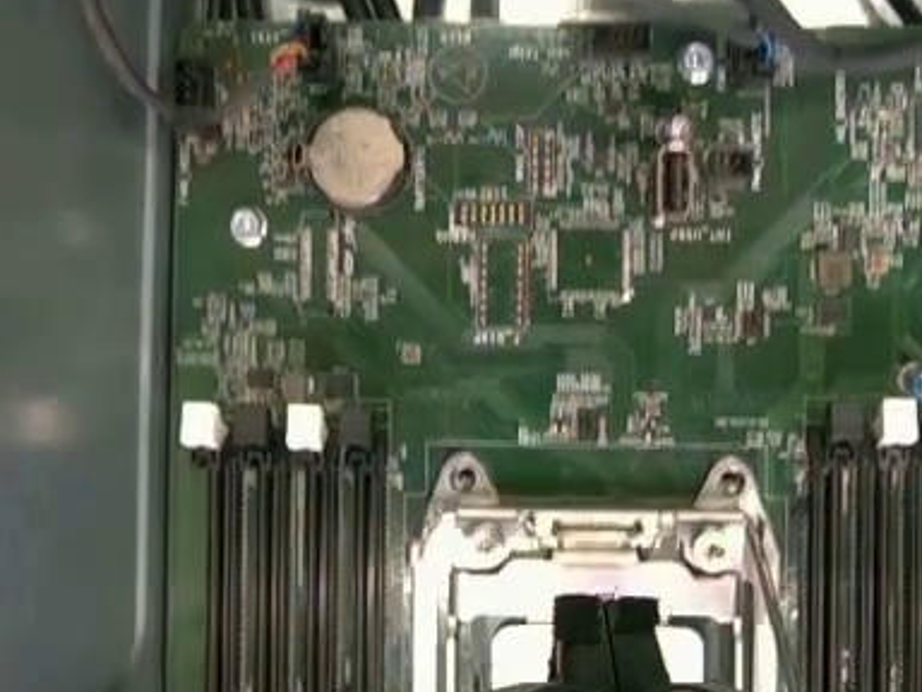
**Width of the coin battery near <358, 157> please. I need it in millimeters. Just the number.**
21

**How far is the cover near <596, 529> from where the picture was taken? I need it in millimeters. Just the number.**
194

